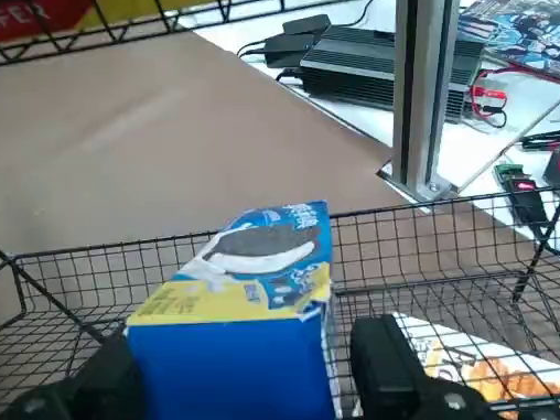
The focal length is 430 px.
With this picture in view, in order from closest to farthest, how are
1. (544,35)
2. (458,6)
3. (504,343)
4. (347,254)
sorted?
(458,6) → (504,343) → (347,254) → (544,35)

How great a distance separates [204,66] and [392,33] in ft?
1.111

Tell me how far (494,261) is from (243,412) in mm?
384

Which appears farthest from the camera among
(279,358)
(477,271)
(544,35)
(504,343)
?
(544,35)

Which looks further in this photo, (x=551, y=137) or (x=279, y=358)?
(x=551, y=137)

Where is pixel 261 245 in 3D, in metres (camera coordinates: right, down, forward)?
(-0.008, 0.016, 0.196)

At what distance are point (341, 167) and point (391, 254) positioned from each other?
5.78 inches

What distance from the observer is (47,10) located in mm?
97

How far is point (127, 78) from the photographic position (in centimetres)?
79.4

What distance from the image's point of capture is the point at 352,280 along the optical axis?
0.424m

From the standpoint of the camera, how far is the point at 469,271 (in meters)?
0.426

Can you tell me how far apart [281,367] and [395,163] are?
1.329 feet

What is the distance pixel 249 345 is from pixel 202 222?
42.6 cm

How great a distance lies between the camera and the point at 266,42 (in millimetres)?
770

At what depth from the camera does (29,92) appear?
2.717 ft

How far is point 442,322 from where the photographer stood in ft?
1.302

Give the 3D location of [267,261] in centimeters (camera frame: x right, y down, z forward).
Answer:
(-0.5, 2.0, 16.9)

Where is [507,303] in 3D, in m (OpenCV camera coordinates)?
(0.211, 0.087, 0.392)

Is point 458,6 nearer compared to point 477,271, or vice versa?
point 458,6

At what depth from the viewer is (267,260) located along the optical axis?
171mm

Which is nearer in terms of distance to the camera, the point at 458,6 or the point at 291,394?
the point at 291,394

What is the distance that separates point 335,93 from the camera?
641mm

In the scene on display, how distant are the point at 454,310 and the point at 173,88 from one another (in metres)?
0.578
